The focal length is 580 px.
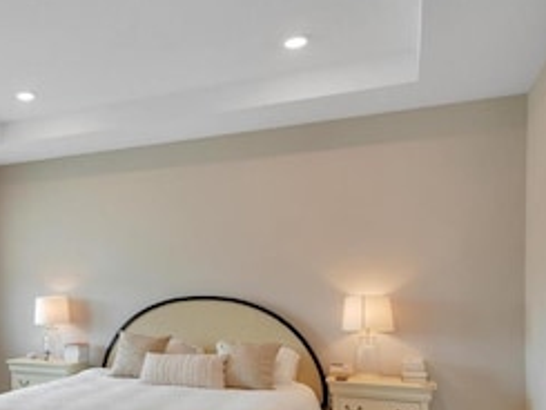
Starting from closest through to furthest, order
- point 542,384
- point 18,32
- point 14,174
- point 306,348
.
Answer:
point 18,32, point 542,384, point 306,348, point 14,174

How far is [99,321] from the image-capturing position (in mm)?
5008

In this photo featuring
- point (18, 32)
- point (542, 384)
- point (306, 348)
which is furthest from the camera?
point (306, 348)

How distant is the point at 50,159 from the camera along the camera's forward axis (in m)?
5.31

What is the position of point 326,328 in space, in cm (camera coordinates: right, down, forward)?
(36, 96, 465)

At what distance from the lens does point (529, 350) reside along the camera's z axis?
4.25 metres

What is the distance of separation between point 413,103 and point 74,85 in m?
2.37

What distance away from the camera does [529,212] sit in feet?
14.4

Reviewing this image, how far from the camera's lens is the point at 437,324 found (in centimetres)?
452

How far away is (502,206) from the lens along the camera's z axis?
14.9 ft

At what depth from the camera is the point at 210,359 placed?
157 inches

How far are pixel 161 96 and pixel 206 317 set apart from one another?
1.80m

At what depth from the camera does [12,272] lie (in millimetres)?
5275

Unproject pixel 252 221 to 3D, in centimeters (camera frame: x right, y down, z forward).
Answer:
(-20, 15, 485)

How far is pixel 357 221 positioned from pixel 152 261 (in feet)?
5.48

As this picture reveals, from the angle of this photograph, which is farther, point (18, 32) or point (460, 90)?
point (460, 90)

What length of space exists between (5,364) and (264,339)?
2.64 meters

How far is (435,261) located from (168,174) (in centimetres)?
216

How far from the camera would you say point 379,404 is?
4.14 meters

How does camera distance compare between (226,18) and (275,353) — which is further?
(275,353)

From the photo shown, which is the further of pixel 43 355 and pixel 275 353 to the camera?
pixel 43 355

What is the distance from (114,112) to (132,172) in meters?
0.68

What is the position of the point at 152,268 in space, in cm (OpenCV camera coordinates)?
(-105, 55, 497)
